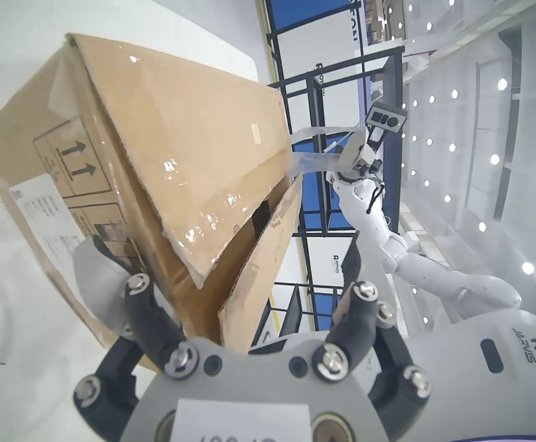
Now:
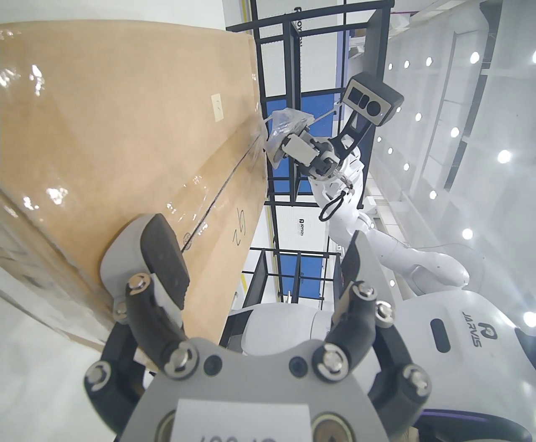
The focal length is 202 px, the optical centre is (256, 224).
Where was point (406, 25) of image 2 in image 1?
[426, 64]
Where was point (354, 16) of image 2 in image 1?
[370, 64]
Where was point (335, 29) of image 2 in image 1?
[354, 77]
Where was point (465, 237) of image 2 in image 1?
[526, 271]
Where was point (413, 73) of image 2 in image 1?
[440, 106]
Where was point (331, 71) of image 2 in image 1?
[354, 112]
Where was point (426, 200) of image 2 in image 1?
[476, 233]
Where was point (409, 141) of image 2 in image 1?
[446, 172]
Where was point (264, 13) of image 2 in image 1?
[290, 73]
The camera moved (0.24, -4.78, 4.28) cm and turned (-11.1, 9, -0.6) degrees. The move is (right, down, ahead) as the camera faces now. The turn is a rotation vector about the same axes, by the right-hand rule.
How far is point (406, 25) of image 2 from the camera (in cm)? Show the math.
Same point in image 1: (426, 64)
Lens distortion: too large to triangulate
Depth by eye ≈ 432.2 cm
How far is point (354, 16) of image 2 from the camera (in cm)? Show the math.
Same point in image 1: (370, 64)
Lens distortion: too large to triangulate
Depth by eye ≈ 194.2 cm
